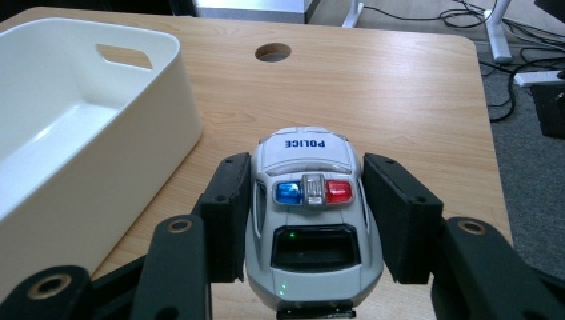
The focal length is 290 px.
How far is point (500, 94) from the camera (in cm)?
124.3
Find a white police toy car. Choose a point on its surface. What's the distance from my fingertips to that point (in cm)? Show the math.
Where the fingertips would meet: pixel (304, 182), depth ≈ 11.2 cm
White police toy car: pixel (312, 240), depth ≈ 8.2 cm
Ahead = object depth - fingertip depth = 8.2 - 11.2 = -3.0 cm
Right of the fingertips ≈ 0.0 cm
Down from the fingertips ≈ 1.4 cm
Straight-line distance = √(ahead² + right² + down²) = √((-3.0)² + 0.0² + 1.4²) = 3.3 cm
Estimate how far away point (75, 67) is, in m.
0.317
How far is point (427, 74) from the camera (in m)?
0.331
